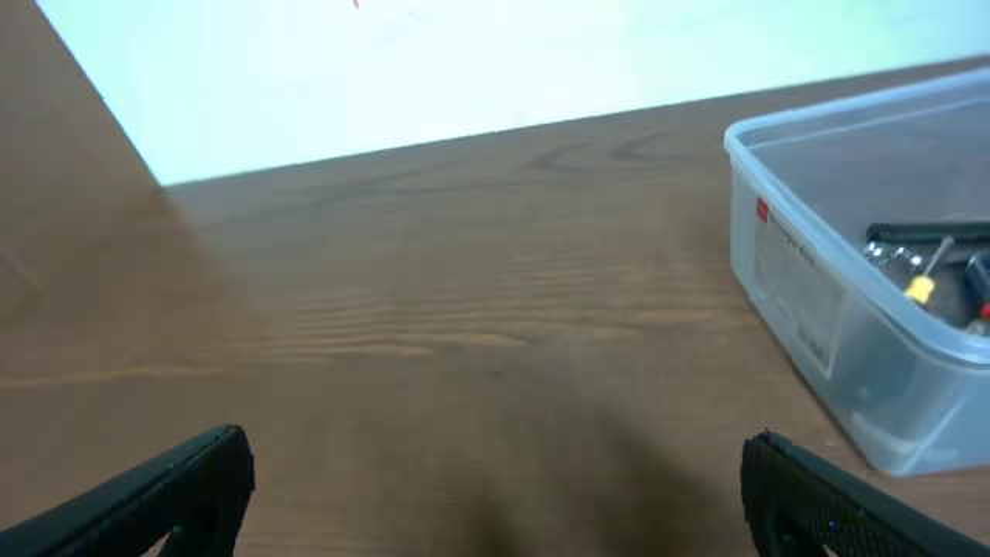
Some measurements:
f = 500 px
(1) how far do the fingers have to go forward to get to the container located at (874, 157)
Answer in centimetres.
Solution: 23.3 cm
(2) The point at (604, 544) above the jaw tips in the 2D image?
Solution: no
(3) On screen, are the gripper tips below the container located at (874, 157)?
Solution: yes
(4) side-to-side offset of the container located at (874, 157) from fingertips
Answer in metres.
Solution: 0.229 m to the right
